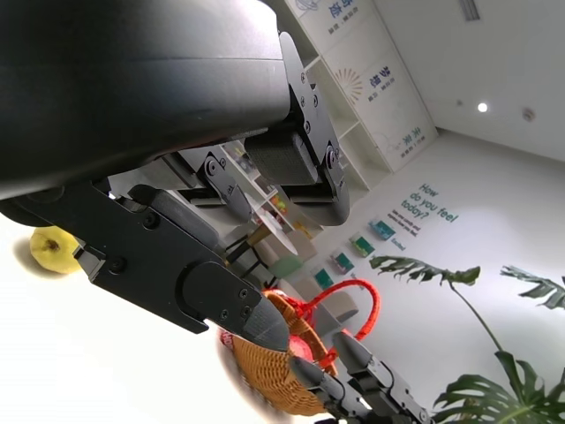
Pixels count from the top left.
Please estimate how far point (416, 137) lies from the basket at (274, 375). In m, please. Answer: about 4.077 m
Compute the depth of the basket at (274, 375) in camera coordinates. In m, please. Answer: about 0.439 m
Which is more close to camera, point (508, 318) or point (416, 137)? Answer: point (508, 318)
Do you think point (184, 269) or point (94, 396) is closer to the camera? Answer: point (184, 269)
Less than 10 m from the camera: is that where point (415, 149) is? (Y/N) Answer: Y
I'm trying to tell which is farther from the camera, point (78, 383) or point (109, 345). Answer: point (109, 345)
